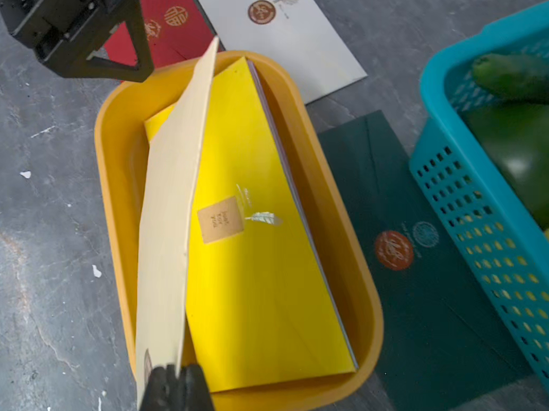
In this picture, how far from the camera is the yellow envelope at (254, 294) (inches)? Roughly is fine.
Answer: Around 11 inches.
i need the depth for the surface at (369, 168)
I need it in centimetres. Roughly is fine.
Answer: Its depth is about 36 centimetres.
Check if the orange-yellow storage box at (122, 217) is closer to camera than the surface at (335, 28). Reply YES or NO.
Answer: YES
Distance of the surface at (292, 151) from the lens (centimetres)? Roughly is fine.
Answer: 30 centimetres.
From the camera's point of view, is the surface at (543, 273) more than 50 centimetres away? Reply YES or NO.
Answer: NO
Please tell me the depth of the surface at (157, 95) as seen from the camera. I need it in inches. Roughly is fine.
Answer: It's roughly 12 inches from the lens.
